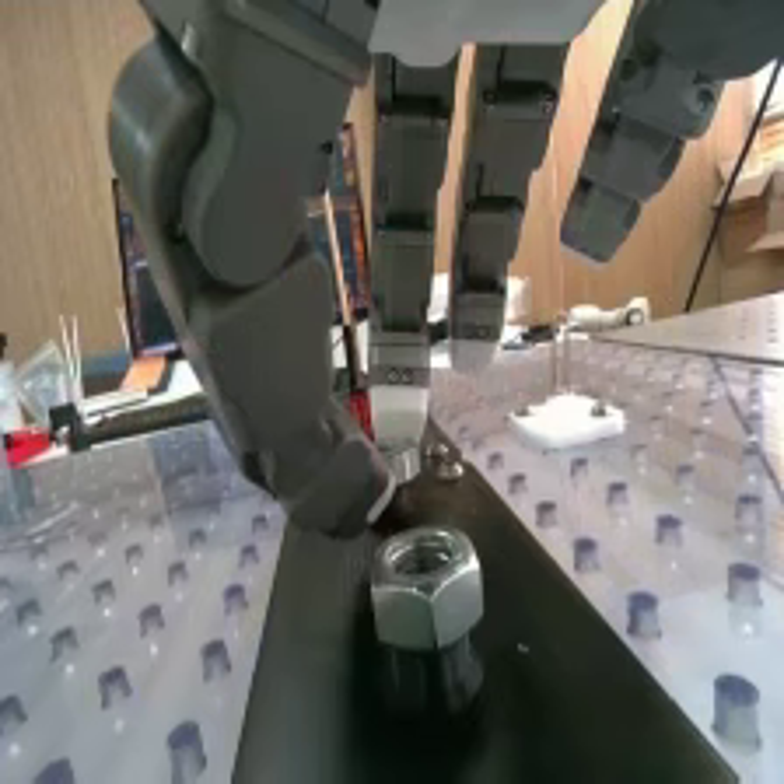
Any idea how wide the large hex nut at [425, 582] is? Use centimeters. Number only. 1.8
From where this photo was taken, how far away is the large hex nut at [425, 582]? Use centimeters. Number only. 7.7
